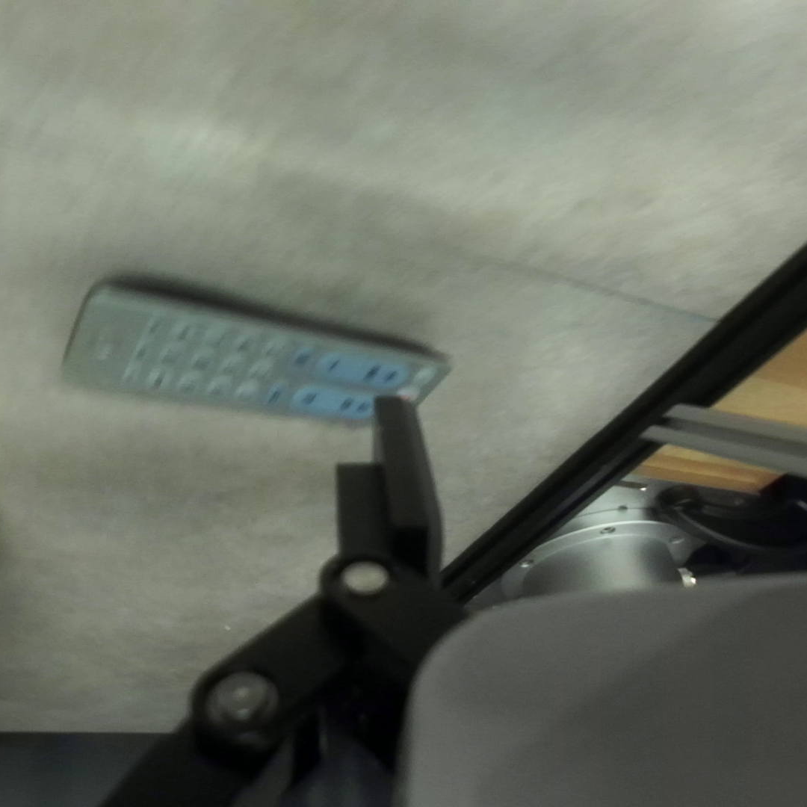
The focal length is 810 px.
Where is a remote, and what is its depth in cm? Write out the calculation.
Pixel: (232, 352)
Opposite edges: (74, 324), (432, 388)
Span in the image = sqrt((432 - 74)^2 + (388 - 324)^2) = 364 px
Actual span: about 14.9 cm
Distance = focal length * actual span / span in the image = 810 * 14.9 / 364 = 33.2 cm
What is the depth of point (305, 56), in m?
0.24
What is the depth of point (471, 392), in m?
0.39
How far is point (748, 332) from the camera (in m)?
0.35
